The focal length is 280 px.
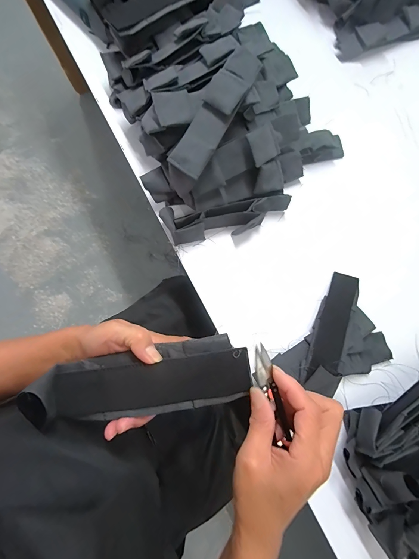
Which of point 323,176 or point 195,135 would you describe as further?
point 323,176

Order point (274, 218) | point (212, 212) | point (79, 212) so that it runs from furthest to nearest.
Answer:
1. point (79, 212)
2. point (274, 218)
3. point (212, 212)

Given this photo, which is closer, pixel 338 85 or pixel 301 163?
pixel 301 163

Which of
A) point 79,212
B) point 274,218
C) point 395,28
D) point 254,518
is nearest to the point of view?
point 254,518

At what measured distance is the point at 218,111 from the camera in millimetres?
381

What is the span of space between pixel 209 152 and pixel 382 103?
403mm

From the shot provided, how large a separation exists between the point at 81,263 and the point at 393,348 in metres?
1.252

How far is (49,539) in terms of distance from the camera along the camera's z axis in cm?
15.1

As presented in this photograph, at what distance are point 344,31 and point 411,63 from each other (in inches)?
5.76

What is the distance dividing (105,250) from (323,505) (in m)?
1.210

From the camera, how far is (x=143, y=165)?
501mm

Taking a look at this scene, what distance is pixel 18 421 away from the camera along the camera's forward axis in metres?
0.231

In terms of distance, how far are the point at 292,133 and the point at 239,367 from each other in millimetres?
379

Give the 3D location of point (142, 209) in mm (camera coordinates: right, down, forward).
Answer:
(-310, -322, 1297)

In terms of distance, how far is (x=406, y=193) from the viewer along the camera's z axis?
19.10 inches

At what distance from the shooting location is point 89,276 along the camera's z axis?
128.6 centimetres

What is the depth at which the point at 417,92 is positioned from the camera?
536 millimetres

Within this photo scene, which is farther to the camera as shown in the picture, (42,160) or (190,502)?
(42,160)

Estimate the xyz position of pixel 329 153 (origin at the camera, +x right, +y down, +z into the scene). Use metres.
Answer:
(0.209, -0.220, 0.489)

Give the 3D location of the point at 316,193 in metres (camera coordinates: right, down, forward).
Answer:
(0.187, -0.150, 0.490)

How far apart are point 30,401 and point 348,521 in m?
0.429

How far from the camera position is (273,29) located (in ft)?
1.856

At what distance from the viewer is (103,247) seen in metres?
1.311
